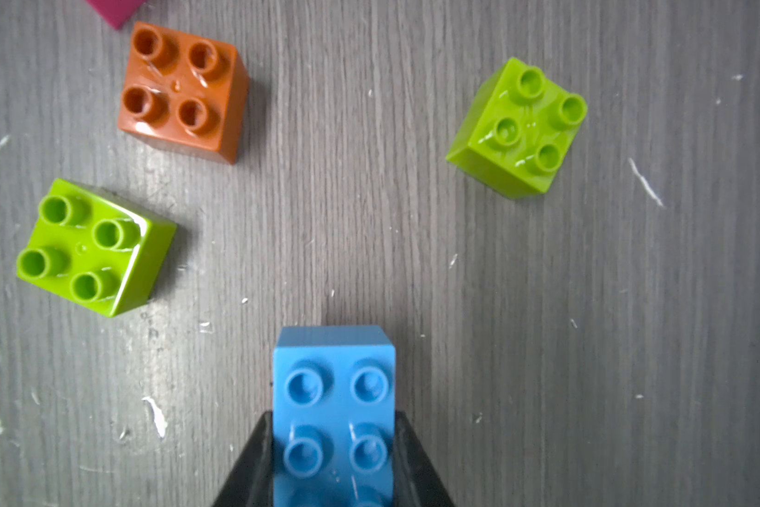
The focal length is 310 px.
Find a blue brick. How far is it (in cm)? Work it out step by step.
Pixel: (333, 364)
Opposite edges: (273, 425), (393, 425)
Apparent span = 393 - 273 = 120 px
Real span ≈ 2.9 cm
Depth = focal length · real span / apparent span = 310 · 2.9 / 120 = 7.5 cm
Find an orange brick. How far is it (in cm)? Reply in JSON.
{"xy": [185, 90], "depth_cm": 9.7}
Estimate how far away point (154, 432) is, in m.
0.118
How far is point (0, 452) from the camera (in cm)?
11.5
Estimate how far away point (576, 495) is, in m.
0.128
